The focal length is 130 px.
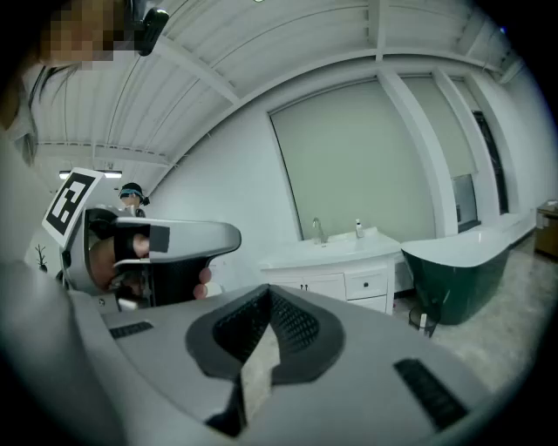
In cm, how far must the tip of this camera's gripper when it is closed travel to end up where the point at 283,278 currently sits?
91.6

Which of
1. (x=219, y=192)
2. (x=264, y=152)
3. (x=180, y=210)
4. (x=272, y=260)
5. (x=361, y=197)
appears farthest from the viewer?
(x=180, y=210)

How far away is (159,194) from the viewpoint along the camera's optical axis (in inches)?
98.39

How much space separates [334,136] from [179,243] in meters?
1.622

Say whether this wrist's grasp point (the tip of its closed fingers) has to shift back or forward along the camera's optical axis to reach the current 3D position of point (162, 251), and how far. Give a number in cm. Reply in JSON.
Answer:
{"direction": "back", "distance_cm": 3.7}

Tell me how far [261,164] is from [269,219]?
2.074ft

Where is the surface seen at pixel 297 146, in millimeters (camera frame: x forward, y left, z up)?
(1367, -244, 867)

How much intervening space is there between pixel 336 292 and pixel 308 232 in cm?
73.5

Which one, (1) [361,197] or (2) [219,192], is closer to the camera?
(1) [361,197]

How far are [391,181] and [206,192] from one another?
2.318m

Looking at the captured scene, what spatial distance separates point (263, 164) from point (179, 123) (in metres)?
1.412

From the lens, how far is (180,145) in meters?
1.725

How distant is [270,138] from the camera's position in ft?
4.331

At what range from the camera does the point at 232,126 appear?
1491mm

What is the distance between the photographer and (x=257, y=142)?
1.382m

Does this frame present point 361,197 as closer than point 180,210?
Yes

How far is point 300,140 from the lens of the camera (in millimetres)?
1346

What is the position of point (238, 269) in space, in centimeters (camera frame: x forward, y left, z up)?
(170.1, 51.6, -64.1)

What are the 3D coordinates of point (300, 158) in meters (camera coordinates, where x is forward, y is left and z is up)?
(1.373, -0.269, 0.714)

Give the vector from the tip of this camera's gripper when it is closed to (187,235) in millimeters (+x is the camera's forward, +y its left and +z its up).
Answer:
(-25, 54, 44)

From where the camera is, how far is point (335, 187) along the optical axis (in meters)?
1.268

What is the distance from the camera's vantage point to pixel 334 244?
104.0cm

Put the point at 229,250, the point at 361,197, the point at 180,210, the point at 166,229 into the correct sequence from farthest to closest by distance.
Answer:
1. the point at 180,210
2. the point at 361,197
3. the point at 229,250
4. the point at 166,229

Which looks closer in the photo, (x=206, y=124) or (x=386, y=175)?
(x=386, y=175)

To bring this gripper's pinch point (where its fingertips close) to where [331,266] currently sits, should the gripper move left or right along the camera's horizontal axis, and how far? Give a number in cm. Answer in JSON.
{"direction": "right", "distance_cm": 36.8}

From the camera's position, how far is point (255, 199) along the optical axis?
1.475 meters

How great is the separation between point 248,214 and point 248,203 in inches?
5.28
